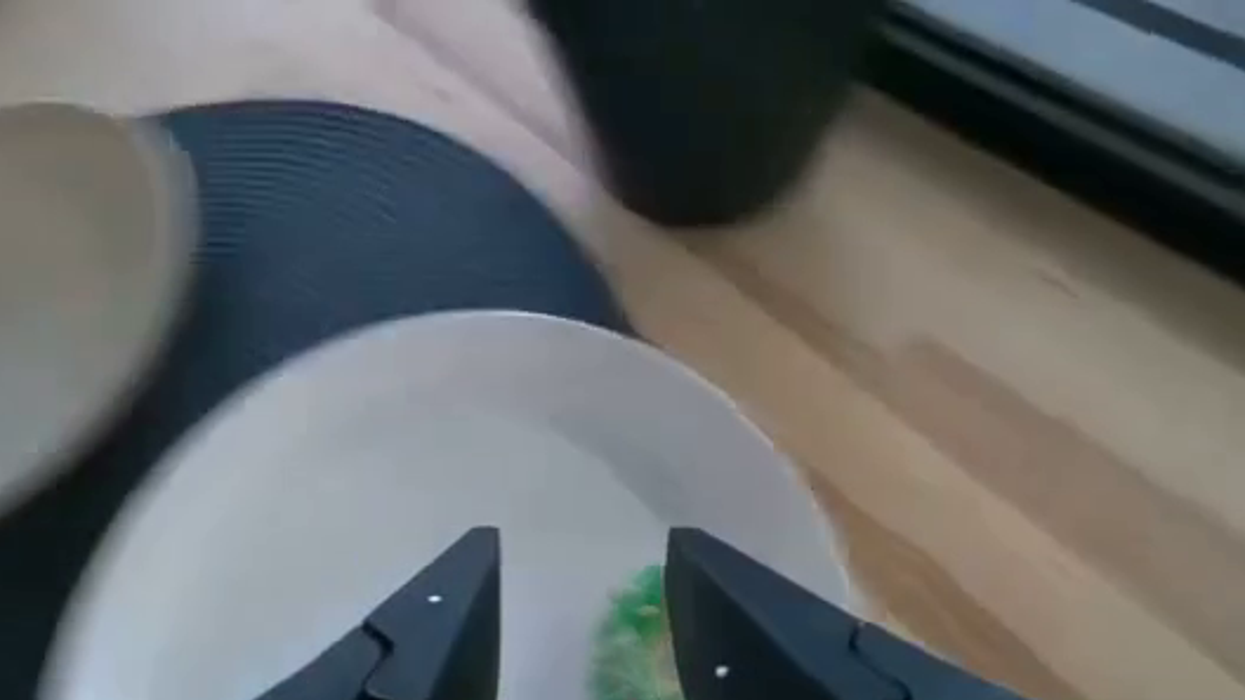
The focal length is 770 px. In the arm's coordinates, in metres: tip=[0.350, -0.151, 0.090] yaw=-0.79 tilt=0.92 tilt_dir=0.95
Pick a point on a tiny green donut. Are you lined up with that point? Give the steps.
Tiny green donut: pixel (640, 661)
Where the gripper would land if it went straight down: (642, 680)
Offset right in the picture ≈ 0.000 m
Offset up in the picture ≈ 0.004 m
Picture right, in the arm's axes = (cos(yaw), sin(yaw)) = (cos(-0.79), sin(-0.79)) = (0.704, -0.710)
Picture up, in the arm's axes = (-sin(yaw), cos(yaw)) = (0.710, 0.704)
Move = offset right × picture right + offset up × picture up = 0.000 × (0.704, -0.710) + 0.004 × (0.710, 0.704) = (0.003, 0.003) m
Goal = tip + move = (0.350, -0.151) + (0.003, 0.003) = (0.353, -0.148) m
Length of the move = √(0.003² + 0.003²) = 0.004 m
Lined up (within 0.02 m)? 0.004 < 0.02, so yes
